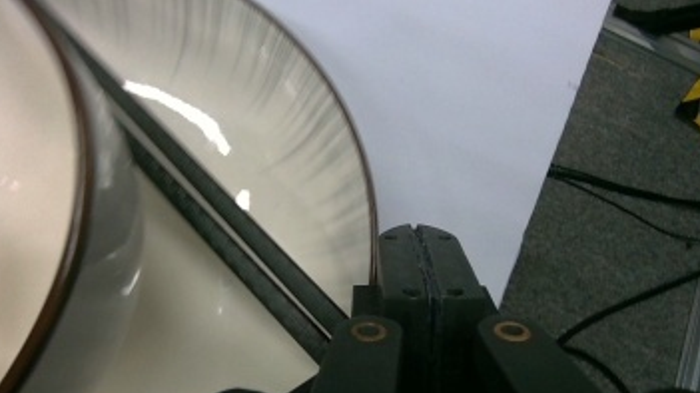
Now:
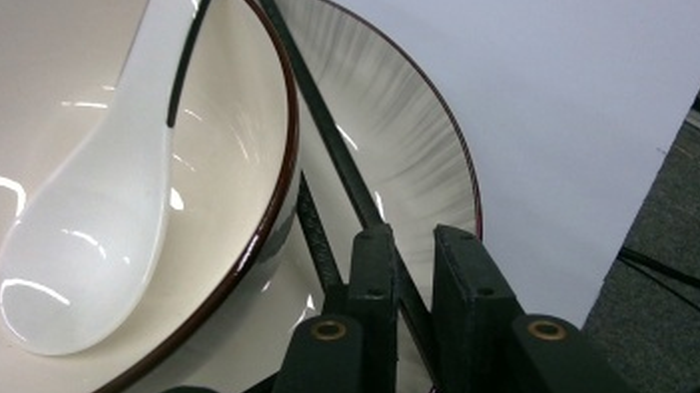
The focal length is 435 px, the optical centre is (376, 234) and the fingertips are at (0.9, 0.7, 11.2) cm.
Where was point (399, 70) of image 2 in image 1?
[265, 38]
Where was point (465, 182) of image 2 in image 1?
[354, 160]
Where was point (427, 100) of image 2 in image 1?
[301, 70]
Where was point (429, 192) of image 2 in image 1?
[317, 176]
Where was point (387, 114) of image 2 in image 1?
[263, 90]
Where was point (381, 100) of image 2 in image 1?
[254, 73]
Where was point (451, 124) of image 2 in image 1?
[331, 94]
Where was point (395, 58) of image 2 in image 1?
[258, 23]
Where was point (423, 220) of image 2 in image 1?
[316, 208]
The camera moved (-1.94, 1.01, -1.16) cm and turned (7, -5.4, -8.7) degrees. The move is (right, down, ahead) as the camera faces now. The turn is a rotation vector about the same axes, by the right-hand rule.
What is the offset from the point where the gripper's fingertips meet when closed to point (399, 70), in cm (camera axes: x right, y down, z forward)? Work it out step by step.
Match in image 1: (265, 38)
Lens distortion: small
Corrected for the turn = (265, 38) rotated by (-7, 5.4, 8.7) degrees = (337, 91)
Disparity in x = 337 − 399 = -62 px
Pixels from centre = 337 − 376 = -39 px
Depth = (focal length × move right − pixels from centre × move ahead) ÷ disparity = (435 × (-1.94) − (-39) × (-1.16)) ÷ (-62) = (-843.9 − 45.24) ÷ (-62) = -889.14 ÷ (-62) = 14.3 cm
Right of the camera = (x − centre x) × depth ÷ focal length = (399 − 376) × 14.3 ÷ 435 = 0.8 cm
Down from the camera = (y − centre y) × depth ÷ focal length = (70 − 234) × 14.3 ÷ 435 = -5.4 cm
Offset = (right, down, depth) − fingertips = (0.8, -5.4, 14.3) − (0.9, 0.7, 11.2) = (-0.1, -6.1, 3.1) cm
Between the fingers? no
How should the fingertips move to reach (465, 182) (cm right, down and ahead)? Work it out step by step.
Match in image 1: (354, 160)
Lens distortion: small
Corrected for the turn = (354, 160) rotated by (-7, 5.4, 8.7) degrees = (402, 214)
Disparity in x = 402 − 465 = -63 px
Pixels from centre = 402 − 376 = 26 px
Depth = (focal length × move right − pixels from centre × move ahead) ÷ disparity = (435 × (-1.94) − 26 × (-1.16)) ÷ (-63) = (-843.9 − (-30.16)) ÷ (-63) = -813.74 ÷ (-63) = 12.9 cm
Right of the camera = (x − centre x) × depth ÷ focal length = (465 − 376) × 12.9 ÷ 435 = 2.6 cm
Down from the camera = (y − centre y) × depth ÷ focal length = (182 − 234) × 12.9 ÷ 435 = -1.5 cm
Offset = (right, down, depth) − fingertips = (2.6, -1.5, 12.9) − (0.9, 0.7, 11.2) = (1.7, -2.2, 1.7) cm
Between the fingers? no
